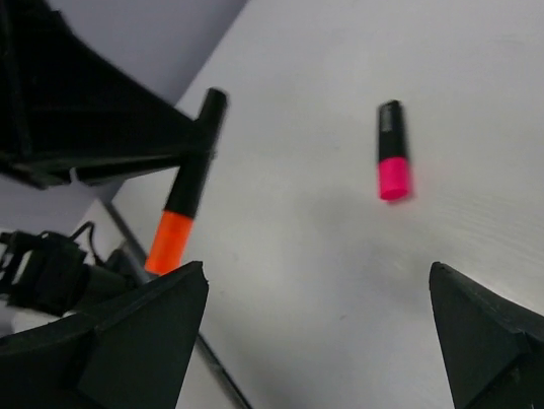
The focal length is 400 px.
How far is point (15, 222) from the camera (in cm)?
66.4
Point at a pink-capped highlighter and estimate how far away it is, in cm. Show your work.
Pixel: (393, 150)
Opposite edges: (377, 152), (407, 150)
Size in pixels = sqrt((407 - 377)^2 + (152 - 150)^2) = 30 px
Real size: about 2.6 cm
Distance from the camera = focal length * real size / size in pixels = 400 * 2.6 / 30 = 34.7 cm
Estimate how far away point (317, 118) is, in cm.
45.7
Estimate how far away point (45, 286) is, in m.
0.416
